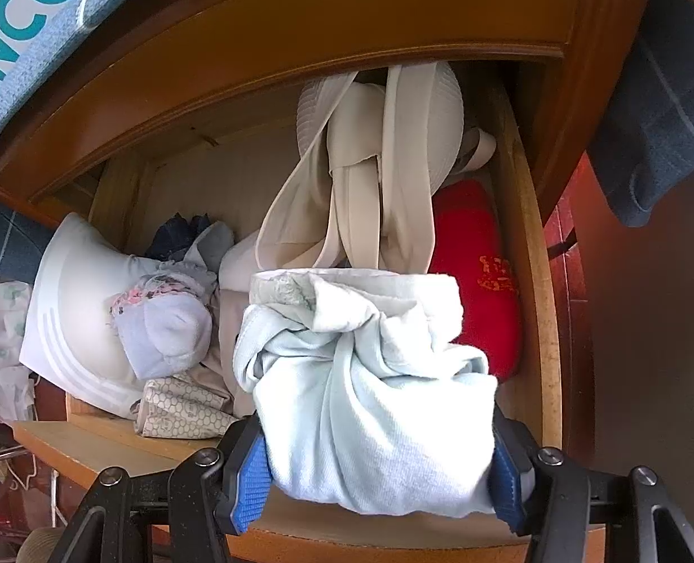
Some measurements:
How far off is the spot at (303, 181) from whoever took this picture? Use millimetres. Leave out the unit. Answer: 153
Say which is nearer to the lens: the spot at (573, 39) or the spot at (114, 410). Answer: spot at (573, 39)
I'd like the distance from the camera to the spot at (468, 486). Use millimetres. Leave out the unit. Answer: 73
